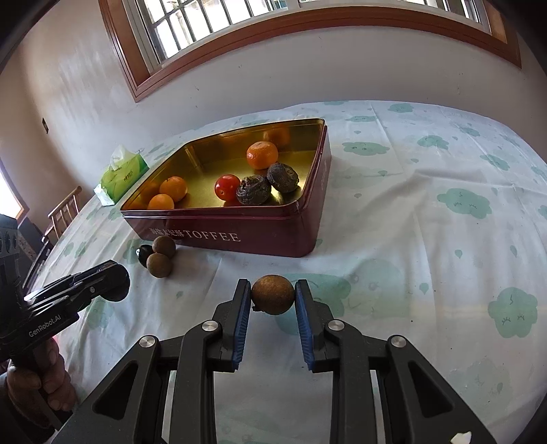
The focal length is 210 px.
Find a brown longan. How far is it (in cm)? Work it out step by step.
Position in the image: (272, 294)
Opposite edges: (272, 274), (272, 315)
Size in the image = 315 - 274 = 41 px
Actual size ≈ 2.3 cm
Depth = focal length × actual size / size in the image = 210 × 2.3 / 41 = 11.8 cm
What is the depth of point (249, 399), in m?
0.097
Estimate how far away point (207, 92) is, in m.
0.613
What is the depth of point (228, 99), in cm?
61.7
